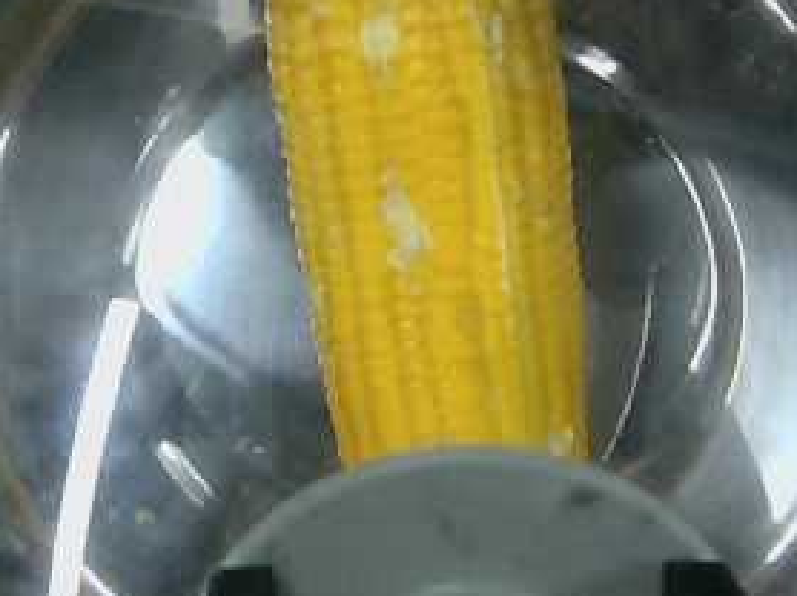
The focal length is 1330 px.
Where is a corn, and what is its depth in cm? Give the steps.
Position in the image: (422, 190)
Edge pixels: (289, 188), (569, 157)
Size in the image = sqrt((569 - 289)**2 + (188 - 157)**2) = 282 px
True size ~ 5.0 cm
Depth = focal length * true size / size in the image = 1330 * 5.0 / 282 = 23.6 cm
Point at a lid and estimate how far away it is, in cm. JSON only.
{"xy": [795, 190], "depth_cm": 26.0}
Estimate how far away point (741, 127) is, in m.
0.260
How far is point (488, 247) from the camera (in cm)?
22.8
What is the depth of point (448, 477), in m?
0.159
